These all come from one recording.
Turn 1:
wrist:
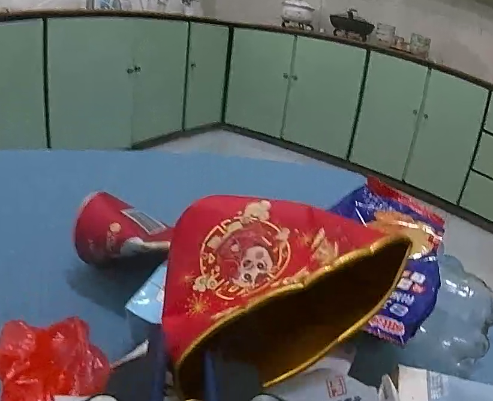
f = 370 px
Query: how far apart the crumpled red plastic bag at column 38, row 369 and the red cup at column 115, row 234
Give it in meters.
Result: I get 0.11m.
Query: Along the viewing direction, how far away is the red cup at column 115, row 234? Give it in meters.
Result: About 0.21m.
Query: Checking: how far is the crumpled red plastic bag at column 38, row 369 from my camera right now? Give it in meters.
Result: The camera is 0.11m from the crumpled red plastic bag at column 38, row 369.
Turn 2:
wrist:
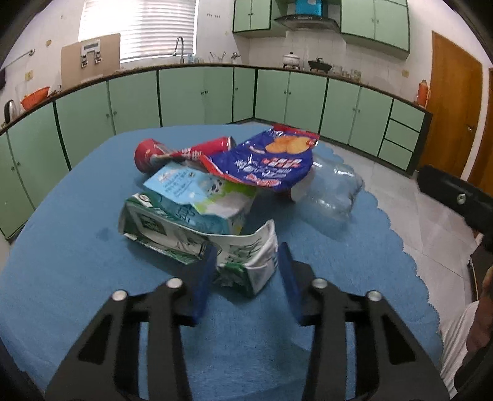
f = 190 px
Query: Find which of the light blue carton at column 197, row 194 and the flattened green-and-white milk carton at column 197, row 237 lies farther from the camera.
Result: The light blue carton, it's more distant.
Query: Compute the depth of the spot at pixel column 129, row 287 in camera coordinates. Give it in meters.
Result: Somewhere near 0.12m.
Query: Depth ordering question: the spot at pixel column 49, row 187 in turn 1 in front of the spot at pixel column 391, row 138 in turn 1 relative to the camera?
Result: yes
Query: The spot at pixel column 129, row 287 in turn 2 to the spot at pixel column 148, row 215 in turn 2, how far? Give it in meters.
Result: Estimated: 0.06m.
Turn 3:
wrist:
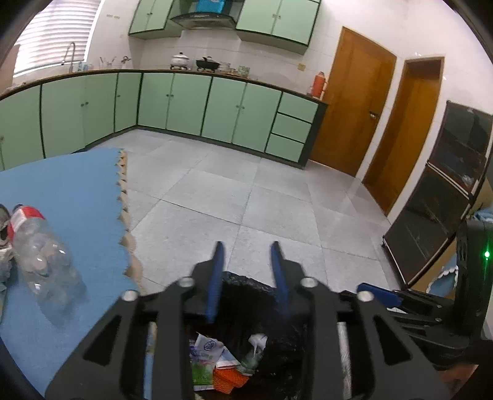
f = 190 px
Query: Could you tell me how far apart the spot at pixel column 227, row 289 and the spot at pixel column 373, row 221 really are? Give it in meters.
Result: Estimated: 1.59m.
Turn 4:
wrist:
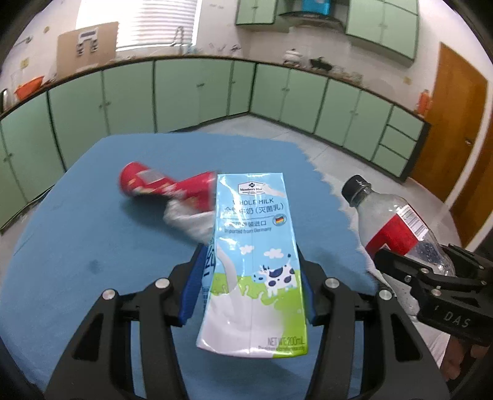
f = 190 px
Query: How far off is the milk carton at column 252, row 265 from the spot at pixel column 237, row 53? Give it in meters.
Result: approx 2.96m
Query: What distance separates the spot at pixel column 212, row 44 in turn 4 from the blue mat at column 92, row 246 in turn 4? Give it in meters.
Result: roughly 2.60m
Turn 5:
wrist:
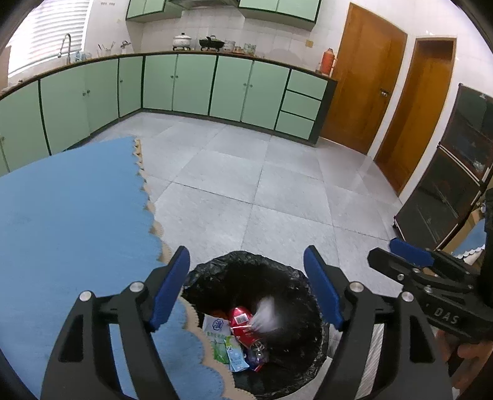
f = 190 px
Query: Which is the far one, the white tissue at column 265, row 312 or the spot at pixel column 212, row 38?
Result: The spot at pixel column 212, row 38 is the more distant one.
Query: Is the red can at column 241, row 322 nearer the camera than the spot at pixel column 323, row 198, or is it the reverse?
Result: The red can at column 241, row 322, by the look of it.
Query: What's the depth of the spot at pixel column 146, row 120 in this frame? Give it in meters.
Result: Somewhere near 1.73m.
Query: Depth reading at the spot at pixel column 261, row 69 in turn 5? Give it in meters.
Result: It's about 1.52m away.
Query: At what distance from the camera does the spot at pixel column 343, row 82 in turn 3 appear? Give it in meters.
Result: Approximately 1.82m.
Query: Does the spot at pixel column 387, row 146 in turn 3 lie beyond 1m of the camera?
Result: yes
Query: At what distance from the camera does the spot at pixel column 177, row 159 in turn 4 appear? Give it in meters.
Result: It's about 0.34m away.
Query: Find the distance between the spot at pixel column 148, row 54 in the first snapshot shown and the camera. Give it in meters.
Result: I'd estimate 1.78m.
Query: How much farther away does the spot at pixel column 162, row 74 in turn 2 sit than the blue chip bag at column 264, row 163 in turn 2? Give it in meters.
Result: 1.00m, approximately.
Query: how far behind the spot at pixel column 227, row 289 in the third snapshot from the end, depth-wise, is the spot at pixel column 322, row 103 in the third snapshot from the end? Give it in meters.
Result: 1.20m.
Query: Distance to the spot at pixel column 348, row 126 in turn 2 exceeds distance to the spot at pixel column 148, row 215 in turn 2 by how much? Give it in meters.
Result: About 1.57m further away.
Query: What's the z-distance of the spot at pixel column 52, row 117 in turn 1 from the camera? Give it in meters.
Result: Depth: 1.43m.
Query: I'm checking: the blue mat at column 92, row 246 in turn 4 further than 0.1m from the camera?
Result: yes
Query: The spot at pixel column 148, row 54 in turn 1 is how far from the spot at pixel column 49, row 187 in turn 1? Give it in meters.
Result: Estimated: 1.65m.
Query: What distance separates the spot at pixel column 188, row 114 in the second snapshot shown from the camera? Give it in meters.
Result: Estimated at 1.59m.
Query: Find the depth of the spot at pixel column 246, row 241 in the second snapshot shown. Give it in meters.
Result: Maybe 0.12m.
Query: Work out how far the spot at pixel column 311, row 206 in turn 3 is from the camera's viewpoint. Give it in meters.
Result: Maybe 1.36m.
